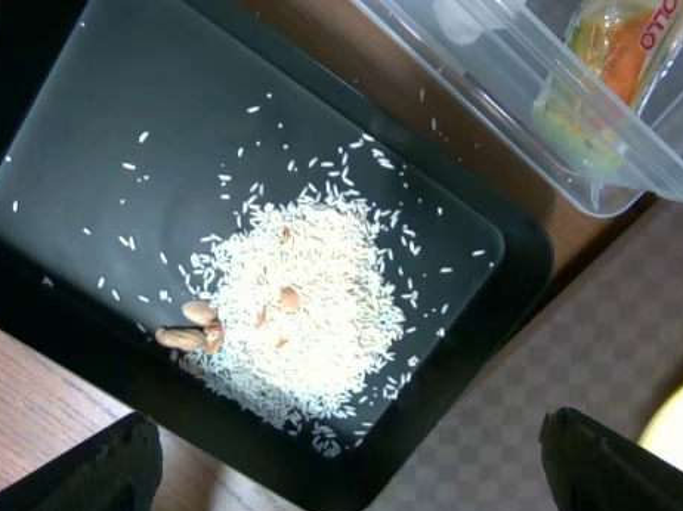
**Compute the lateral displacement of the black tray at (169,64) from the center of the fingertips. Report lengths in mm. Tell me briefly.**
Should be 89 millimetres to the left.

**Say whether I should move up or down, in my camera's view, to point at the black tray. Tell me briefly.**
That's a move up.

**Estimate how much forward motion is left before the fingertips draw even with the black tray. Report lengths in mm. Tell me briefly.**
Approx. 189 millimetres.

